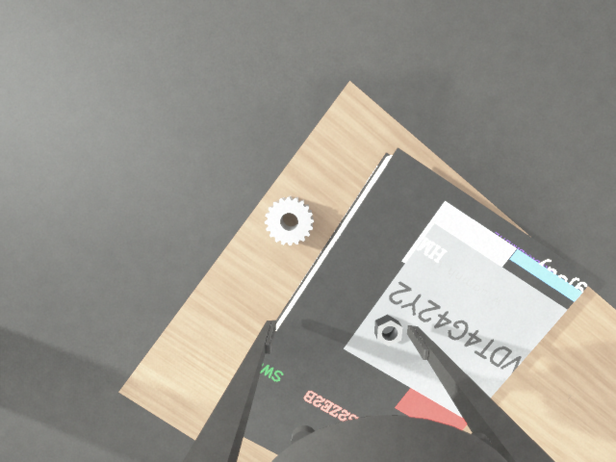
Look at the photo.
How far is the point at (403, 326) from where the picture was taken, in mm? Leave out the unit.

143

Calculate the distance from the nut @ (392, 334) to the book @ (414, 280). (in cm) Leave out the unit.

3.2

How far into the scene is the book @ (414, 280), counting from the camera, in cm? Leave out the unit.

13.9

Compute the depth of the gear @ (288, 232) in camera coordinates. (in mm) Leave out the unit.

140

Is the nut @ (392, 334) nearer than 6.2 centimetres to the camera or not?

no

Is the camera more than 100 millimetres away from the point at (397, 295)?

yes

